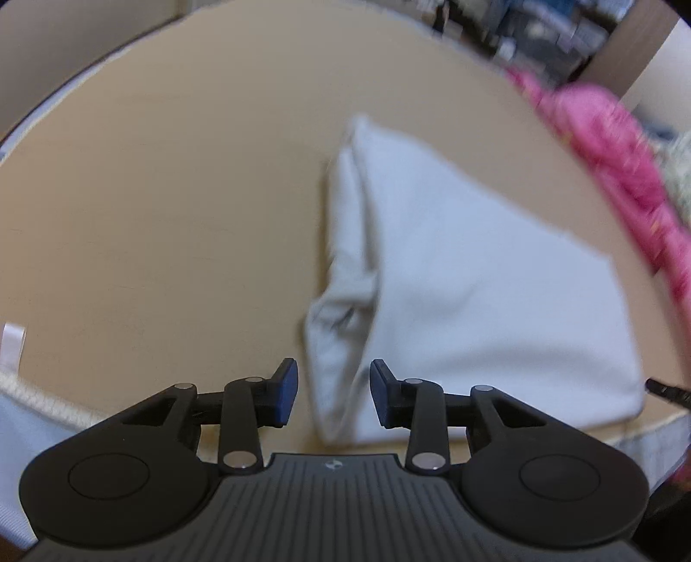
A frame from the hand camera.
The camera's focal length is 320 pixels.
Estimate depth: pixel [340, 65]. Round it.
19 inches

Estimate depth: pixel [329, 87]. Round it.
16 inches

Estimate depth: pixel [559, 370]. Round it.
9 inches

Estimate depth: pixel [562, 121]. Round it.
36 inches

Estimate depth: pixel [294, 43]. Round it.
19 inches

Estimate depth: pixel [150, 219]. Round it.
8 inches

